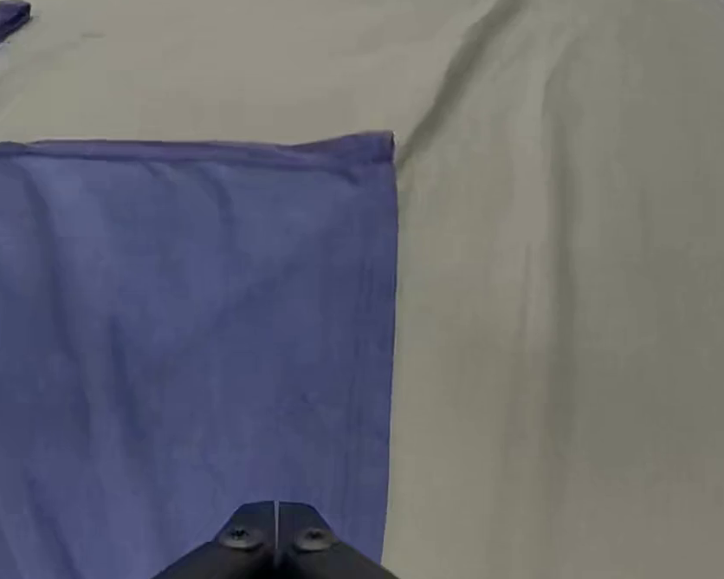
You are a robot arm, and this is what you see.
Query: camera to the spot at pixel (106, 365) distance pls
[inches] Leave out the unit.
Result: 8
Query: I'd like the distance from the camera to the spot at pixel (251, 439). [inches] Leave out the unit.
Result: 8
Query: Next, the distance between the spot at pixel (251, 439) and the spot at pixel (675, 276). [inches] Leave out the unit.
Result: 10
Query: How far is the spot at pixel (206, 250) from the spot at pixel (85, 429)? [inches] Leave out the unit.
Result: 4
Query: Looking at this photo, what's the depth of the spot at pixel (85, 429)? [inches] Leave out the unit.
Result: 7
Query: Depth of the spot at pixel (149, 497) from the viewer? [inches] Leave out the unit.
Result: 7
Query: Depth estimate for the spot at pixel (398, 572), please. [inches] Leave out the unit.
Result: 7
